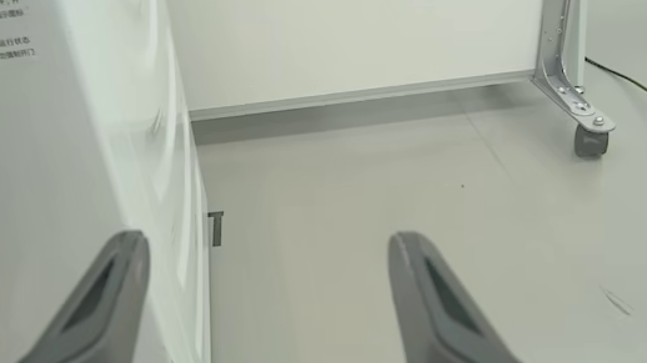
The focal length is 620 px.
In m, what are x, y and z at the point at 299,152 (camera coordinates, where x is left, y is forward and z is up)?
(0.041, 0.993, 0.045)

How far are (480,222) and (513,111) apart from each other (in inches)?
12.34

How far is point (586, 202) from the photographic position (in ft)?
2.812

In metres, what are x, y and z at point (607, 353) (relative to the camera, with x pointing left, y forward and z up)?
(-0.283, 0.651, -0.174)

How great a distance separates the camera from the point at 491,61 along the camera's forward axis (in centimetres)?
101.1

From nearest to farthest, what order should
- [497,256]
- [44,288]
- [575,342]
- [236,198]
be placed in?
[44,288]
[575,342]
[497,256]
[236,198]

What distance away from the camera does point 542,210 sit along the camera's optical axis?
85.1 centimetres

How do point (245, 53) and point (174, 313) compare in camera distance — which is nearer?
point (174, 313)

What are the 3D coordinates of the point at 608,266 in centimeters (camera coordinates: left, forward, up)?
(-32.9, 75.7, -10.0)

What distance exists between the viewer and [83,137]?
30.7cm

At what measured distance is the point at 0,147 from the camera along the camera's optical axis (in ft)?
0.982

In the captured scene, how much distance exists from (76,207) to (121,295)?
0.885 ft

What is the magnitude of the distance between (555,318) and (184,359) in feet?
1.397

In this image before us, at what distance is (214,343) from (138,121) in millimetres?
343

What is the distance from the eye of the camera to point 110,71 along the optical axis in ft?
1.079

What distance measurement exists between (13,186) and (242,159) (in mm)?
670

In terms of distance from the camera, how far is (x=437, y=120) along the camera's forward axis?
105.6 centimetres

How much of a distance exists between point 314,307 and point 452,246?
0.201 m

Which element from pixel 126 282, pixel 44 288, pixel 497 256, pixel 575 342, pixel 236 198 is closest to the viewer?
pixel 126 282

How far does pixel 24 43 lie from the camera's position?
0.274 m

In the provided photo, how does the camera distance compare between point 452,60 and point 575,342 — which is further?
point 452,60

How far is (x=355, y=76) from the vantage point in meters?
0.985

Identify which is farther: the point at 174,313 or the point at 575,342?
the point at 575,342
